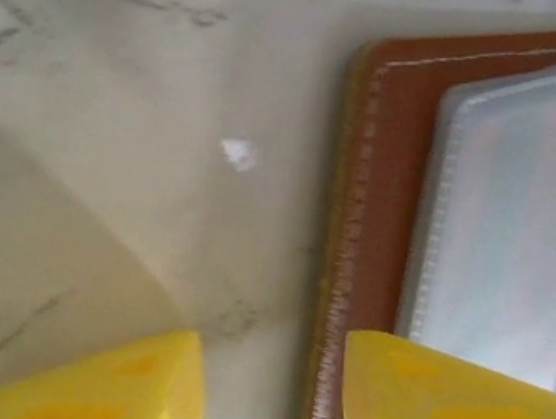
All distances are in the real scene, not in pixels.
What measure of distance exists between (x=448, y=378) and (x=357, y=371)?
1.3 centimetres

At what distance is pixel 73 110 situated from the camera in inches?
2.61

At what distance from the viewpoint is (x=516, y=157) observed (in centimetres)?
10.1

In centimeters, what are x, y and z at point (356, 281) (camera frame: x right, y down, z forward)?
(1.2, 1.1, 9.8)

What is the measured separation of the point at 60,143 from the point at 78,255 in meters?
0.014

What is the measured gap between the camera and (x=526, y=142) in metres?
0.101

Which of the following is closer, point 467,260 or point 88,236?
point 88,236

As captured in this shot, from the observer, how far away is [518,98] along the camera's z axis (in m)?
0.096

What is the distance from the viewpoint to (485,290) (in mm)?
111

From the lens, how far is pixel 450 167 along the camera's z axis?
92 millimetres

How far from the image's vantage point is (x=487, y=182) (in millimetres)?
99

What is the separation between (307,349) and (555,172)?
51 mm

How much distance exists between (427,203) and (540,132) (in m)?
0.023

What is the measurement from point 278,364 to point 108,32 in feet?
0.199

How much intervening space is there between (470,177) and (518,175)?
0.012 meters

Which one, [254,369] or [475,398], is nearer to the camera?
[475,398]

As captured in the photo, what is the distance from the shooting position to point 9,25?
0.059 m

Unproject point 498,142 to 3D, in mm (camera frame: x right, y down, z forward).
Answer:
(33, -10, 96)

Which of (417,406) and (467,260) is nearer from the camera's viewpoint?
(417,406)

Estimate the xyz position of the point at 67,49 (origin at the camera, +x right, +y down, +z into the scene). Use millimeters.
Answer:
(-21, -16, 63)

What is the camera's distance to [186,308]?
88mm
